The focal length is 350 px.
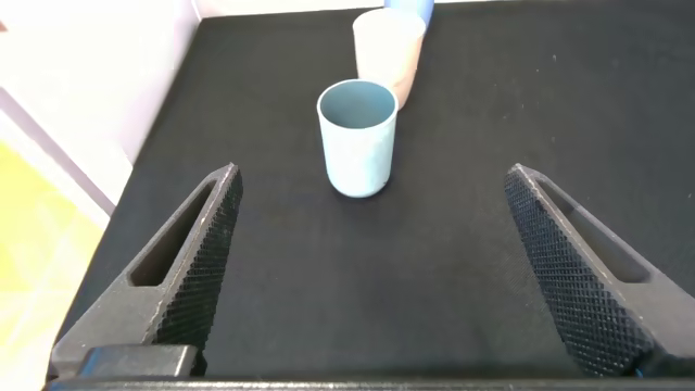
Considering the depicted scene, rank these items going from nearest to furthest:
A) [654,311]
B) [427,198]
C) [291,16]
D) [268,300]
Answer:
1. [654,311]
2. [268,300]
3. [427,198]
4. [291,16]

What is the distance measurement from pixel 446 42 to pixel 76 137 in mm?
512

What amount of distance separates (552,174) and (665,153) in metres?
0.131

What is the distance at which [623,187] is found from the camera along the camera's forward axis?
1.156 ft

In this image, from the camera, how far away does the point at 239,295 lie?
0.306 metres

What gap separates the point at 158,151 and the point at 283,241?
0.219 metres

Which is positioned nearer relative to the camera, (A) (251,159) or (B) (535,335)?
(B) (535,335)

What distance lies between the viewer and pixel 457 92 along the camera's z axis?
46.7cm

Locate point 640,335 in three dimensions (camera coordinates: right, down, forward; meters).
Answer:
(0.060, 0.028, 0.069)

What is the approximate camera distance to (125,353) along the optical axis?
66mm

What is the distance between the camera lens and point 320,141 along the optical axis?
428 millimetres

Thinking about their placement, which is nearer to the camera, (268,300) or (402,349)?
(402,349)

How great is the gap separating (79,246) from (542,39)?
4.554ft

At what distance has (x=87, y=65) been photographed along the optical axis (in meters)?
0.369

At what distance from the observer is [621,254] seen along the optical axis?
86 millimetres

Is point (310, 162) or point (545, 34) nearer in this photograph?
point (310, 162)

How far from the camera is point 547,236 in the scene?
4.01 inches

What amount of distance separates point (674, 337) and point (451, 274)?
247 millimetres

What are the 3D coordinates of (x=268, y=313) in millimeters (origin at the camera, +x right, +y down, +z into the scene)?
(-61, 101, 295)

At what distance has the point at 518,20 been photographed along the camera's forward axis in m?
0.579

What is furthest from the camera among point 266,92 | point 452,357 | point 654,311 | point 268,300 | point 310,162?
point 266,92

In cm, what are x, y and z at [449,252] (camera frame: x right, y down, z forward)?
(9.9, 5.3, 32.1)

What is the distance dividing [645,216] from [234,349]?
393 millimetres
